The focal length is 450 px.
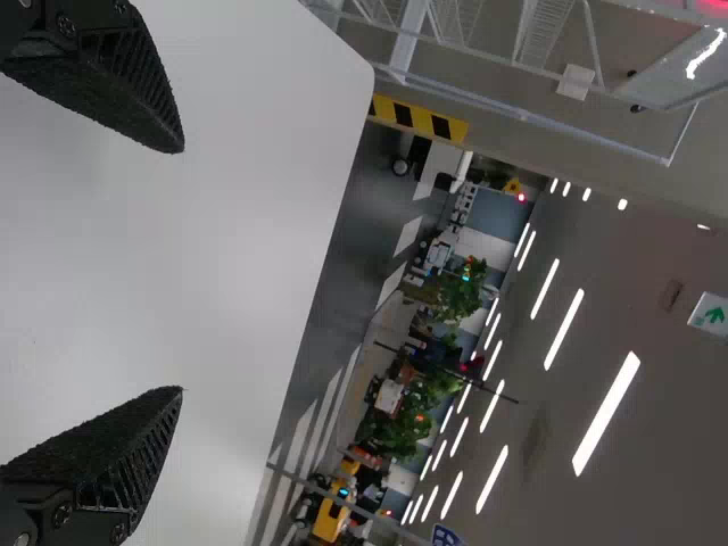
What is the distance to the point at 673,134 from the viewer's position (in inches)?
69.78

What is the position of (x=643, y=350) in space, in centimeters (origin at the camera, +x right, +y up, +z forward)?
(242.7, -71.4, 383.9)

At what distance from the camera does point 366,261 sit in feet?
16.93

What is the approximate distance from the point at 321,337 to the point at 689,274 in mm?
3223

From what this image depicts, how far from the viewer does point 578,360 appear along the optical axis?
17.592ft

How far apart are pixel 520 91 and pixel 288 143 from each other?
1804 mm

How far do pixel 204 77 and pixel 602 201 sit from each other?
7.78 m

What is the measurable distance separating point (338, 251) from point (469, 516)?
619.3 centimetres

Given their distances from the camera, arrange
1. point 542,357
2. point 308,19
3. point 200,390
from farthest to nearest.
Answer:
point 542,357 → point 200,390 → point 308,19

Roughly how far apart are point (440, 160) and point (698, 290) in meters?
2.38

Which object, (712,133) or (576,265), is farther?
(576,265)

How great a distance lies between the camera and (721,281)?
10.120 ft

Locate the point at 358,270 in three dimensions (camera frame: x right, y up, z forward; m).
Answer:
(-0.048, -0.017, 4.939)

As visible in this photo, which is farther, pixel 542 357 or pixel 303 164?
pixel 542 357

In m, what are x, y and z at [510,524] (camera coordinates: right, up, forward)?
(1.826, -3.191, 5.504)

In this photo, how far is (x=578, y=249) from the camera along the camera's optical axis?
7.25 metres

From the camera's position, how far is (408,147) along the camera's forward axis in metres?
4.92

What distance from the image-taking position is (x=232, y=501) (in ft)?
2.13

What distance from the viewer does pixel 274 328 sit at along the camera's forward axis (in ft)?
1.82

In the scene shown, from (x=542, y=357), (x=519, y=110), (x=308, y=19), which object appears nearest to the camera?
(x=308, y=19)

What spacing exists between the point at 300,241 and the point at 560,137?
1.73 metres

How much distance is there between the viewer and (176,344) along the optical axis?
1.172 ft

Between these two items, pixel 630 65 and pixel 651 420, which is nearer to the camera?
pixel 630 65
